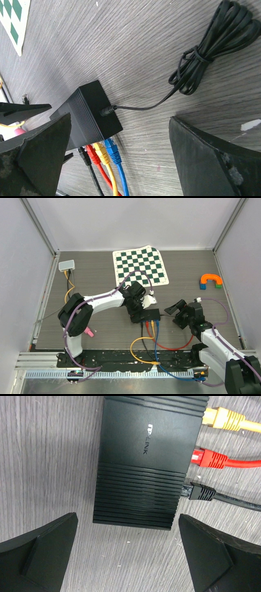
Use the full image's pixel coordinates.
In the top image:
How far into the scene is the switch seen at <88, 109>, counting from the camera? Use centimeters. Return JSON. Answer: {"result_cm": 19.2}
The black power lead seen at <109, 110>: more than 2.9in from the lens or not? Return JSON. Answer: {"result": true}
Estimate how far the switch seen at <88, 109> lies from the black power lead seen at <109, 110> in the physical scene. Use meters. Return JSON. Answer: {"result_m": 0.025}
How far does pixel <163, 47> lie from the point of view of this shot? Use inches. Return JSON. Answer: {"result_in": 5.4}
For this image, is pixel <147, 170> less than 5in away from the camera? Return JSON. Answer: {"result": false}
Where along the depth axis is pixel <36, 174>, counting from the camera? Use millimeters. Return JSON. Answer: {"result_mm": 89}
